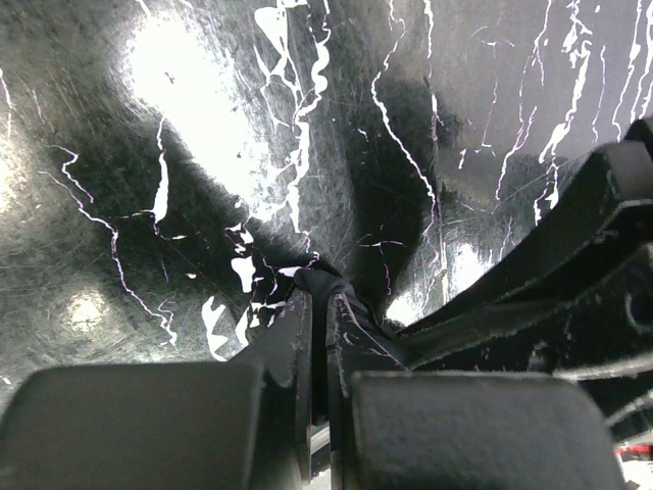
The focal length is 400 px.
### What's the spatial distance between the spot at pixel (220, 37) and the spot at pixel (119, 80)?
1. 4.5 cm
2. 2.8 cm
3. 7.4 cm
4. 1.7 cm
2. 2.8 cm

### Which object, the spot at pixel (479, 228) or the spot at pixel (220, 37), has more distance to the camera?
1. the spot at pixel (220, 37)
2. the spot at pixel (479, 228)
2. the spot at pixel (479, 228)

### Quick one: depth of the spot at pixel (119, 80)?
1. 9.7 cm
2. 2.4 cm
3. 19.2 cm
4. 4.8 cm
1. 9.7 cm

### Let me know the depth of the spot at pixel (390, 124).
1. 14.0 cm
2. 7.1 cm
1. 14.0 cm

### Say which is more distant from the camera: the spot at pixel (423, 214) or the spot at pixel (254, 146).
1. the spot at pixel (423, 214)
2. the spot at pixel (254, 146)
1. the spot at pixel (423, 214)

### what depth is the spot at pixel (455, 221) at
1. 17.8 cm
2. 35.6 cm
1. 17.8 cm

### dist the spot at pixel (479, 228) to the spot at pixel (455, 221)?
1.8 cm

